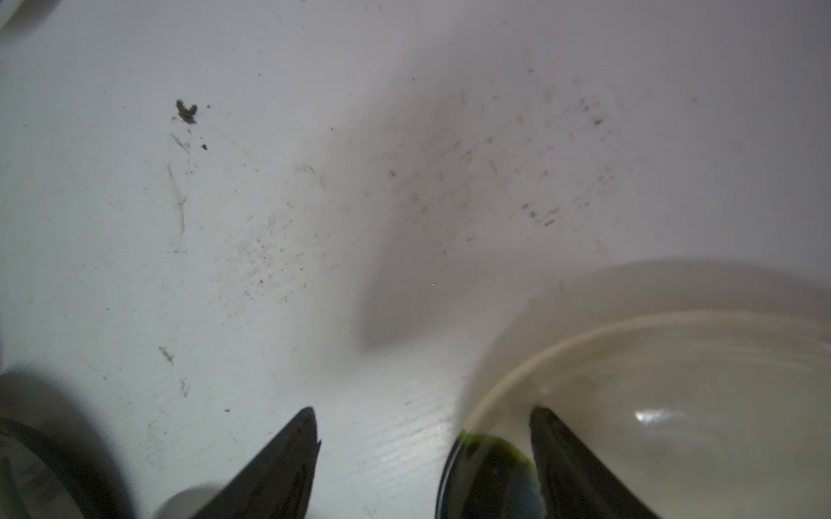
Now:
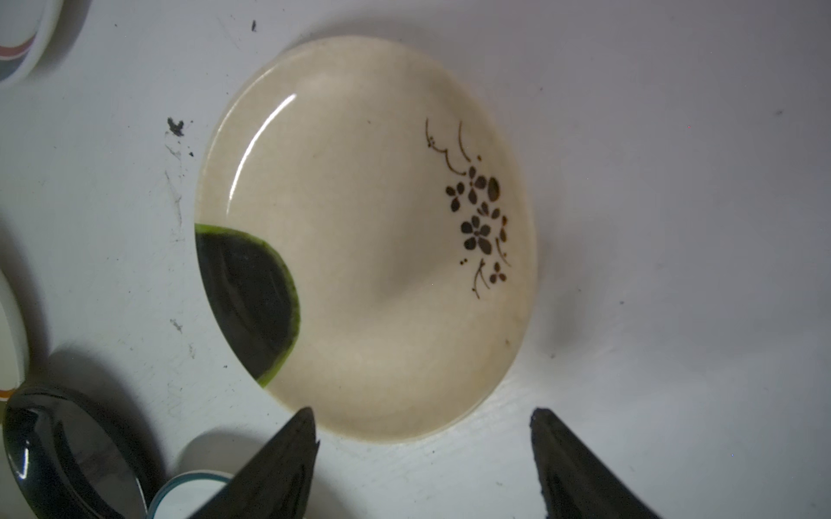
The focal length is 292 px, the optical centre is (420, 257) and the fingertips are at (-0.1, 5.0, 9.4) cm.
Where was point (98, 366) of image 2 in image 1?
[59, 395]
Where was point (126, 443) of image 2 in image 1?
[82, 487]
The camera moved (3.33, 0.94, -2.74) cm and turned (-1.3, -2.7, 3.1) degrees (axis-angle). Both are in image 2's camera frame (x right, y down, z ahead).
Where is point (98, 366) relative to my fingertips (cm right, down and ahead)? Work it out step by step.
Same point in image 1: (59, 395)
Lens distortion: small
With the camera's turn undone = (59, 395) rotated by (1.3, 2.7, -3.1) degrees = (103, 398)
Shift in y = 398 - 366 = 32 px
Pixels from centre = 398 - 257 = 141 px
Depth = (focal length * move down - pixels from centre * move ahead) / shift = (292 * 0.94 - 141 * (-2.74)) / 32 = (274.48 - (-386.34)) / 32 = 660.82 / 32 = 20.7 cm
Right of the camera: about -23.1 cm
Down from the camera: about 7.3 cm
From the fingertips = (right, down, depth) - fingertips = (-23.1, 7.3, 20.7) - (-0.1, 5.0, 9.4) = (-23.0, 2.3, 11.3) cm
If I closed now, would that point be between the fingertips? no
